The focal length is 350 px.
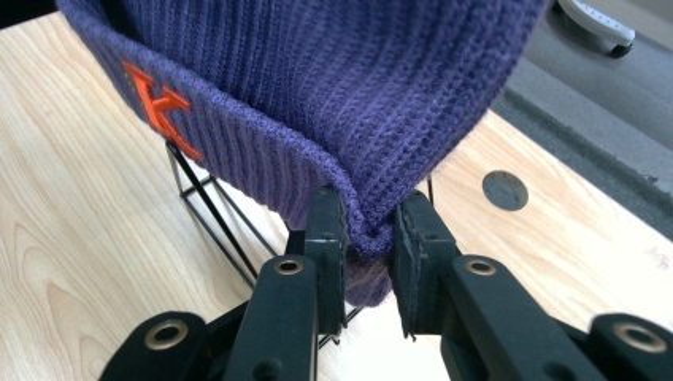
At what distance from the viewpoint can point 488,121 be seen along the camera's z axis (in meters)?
0.407

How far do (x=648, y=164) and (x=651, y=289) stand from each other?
43.55 inches

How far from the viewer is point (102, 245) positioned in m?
0.301

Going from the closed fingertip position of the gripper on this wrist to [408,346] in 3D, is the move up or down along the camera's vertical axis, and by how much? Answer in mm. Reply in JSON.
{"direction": "down", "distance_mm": 118}

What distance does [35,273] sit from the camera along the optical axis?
0.285m

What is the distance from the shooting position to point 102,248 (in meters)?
0.299

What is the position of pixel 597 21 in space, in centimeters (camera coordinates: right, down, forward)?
(103.5, -67.0, 134.8)

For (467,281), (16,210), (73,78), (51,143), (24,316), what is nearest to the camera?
(467,281)

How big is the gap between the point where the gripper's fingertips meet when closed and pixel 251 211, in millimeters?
230

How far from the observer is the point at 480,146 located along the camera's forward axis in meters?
0.386

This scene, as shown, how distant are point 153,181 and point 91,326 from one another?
13.4 centimetres

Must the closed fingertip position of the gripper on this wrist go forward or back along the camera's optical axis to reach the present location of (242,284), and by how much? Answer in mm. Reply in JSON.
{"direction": "forward", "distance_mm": 180}

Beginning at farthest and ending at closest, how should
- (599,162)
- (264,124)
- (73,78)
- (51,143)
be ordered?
(599,162)
(73,78)
(51,143)
(264,124)

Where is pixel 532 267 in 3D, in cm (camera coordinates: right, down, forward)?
(18.4, 7.1, 31.9)

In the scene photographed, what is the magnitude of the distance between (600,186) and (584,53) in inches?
25.81

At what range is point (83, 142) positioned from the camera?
35.2 cm

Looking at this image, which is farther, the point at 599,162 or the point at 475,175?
the point at 599,162

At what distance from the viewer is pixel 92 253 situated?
297 mm

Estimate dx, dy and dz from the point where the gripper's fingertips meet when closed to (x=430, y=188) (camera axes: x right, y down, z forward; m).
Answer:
(0.090, -0.012, 0.242)

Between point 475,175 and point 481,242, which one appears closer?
point 481,242

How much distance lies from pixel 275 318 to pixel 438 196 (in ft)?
1.046

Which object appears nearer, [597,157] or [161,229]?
[161,229]

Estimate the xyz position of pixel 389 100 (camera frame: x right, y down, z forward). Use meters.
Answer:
(0.012, -0.019, 0.074)

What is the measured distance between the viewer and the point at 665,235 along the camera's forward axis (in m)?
1.007

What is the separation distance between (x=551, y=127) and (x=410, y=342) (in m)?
1.177

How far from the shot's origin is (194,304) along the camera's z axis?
28.2 centimetres

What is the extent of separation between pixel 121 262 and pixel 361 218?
0.949ft
